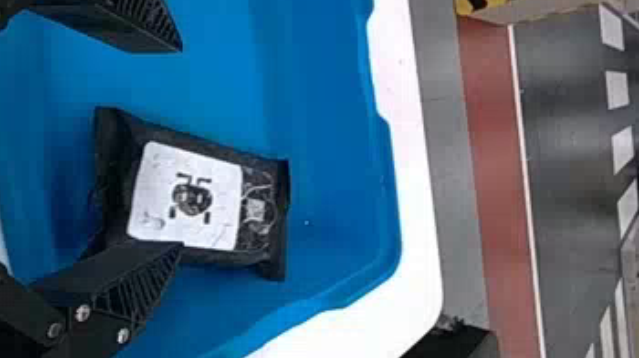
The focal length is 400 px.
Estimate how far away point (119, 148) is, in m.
0.217
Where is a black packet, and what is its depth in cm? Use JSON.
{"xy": [192, 192], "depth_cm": 23.5}
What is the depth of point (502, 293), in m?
2.614
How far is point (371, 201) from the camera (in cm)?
30.9
